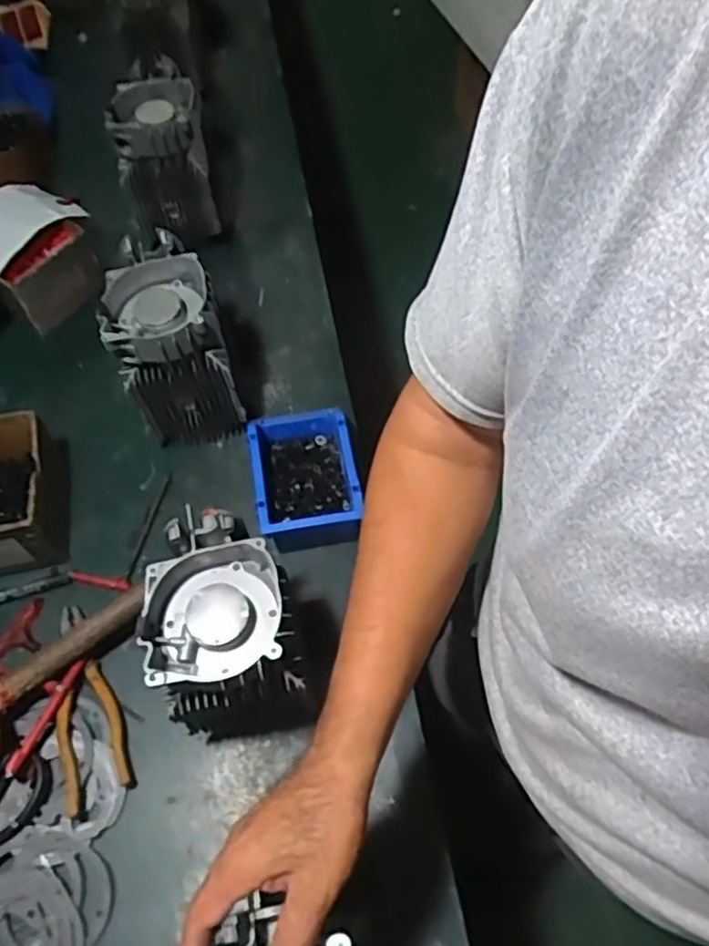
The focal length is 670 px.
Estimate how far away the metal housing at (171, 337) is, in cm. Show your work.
Edges: (129, 237), (185, 443)
True size ≈ 25.2 cm
Apparent size = √((185 - 129)² + (443 - 237)²) = 213 px
Distance from the camera = focal length · true size / apparent size = 670 · 25.2 / 213 = 79.3 cm
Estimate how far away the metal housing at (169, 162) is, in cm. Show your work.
Edges: (159, 55), (190, 247)
True size ≈ 27.7 cm
Apparent size = √((190 - 159)² + (247 - 55)²) = 194 px
Distance from the camera = focal length · true size / apparent size = 670 · 27.7 / 194 = 95.7 cm
